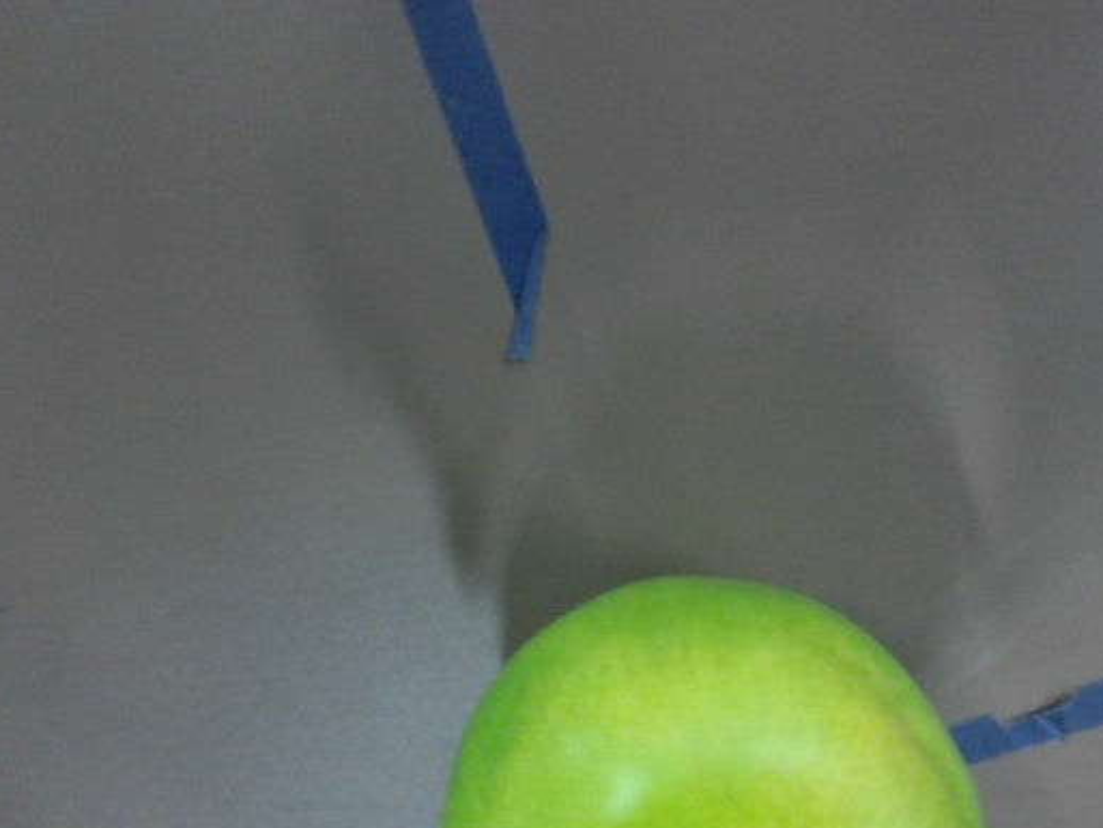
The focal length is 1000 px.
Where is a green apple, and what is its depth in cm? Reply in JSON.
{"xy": [712, 822], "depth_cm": 13.1}
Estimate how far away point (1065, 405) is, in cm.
16.9
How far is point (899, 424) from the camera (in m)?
0.170
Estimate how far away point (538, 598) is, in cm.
18.0
